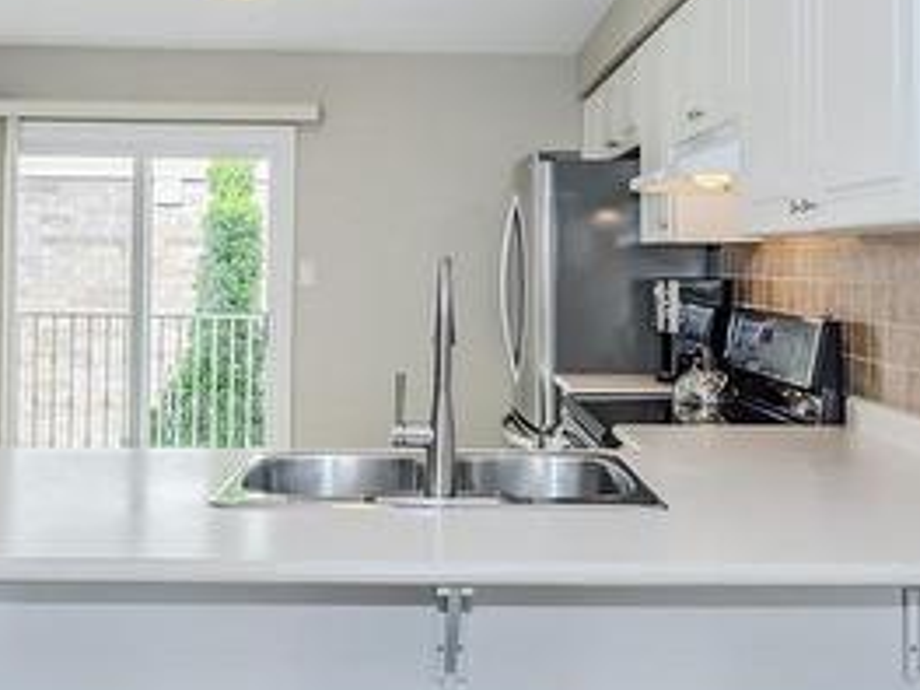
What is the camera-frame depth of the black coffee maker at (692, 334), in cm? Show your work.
Opposite edges: (669, 277), (669, 381)
Real size across the view ≈ 36.5 cm
Size in the image = 381 - 277 = 104 px
Focal length ≈ 1110 px
Depth = focal length * real size / size in the image = 1110 * 36.5 / 104 = 389.6 cm
